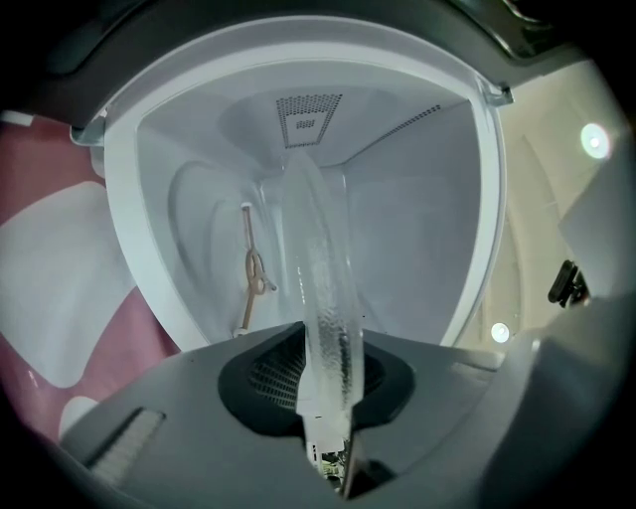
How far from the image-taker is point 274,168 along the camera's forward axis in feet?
0.773

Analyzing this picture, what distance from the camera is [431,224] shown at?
114 millimetres

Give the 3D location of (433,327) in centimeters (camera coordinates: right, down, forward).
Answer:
(11.8, 7.3, 11.7)

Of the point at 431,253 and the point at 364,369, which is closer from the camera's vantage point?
the point at 364,369

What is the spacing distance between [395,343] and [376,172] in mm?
220

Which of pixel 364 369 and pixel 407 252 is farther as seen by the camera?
pixel 407 252

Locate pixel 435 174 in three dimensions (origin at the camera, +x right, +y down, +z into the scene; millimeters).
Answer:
(101, -66, 96)

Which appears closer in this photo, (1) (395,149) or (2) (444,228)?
(2) (444,228)

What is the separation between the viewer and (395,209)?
0.172m

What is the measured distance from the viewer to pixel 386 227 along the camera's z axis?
0.661 feet

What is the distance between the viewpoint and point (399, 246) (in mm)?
172

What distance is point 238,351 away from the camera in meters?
0.065

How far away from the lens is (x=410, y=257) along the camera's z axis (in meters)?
0.152

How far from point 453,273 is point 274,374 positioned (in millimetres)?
145

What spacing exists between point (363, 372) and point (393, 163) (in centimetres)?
20.5

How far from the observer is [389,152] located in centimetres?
15.2
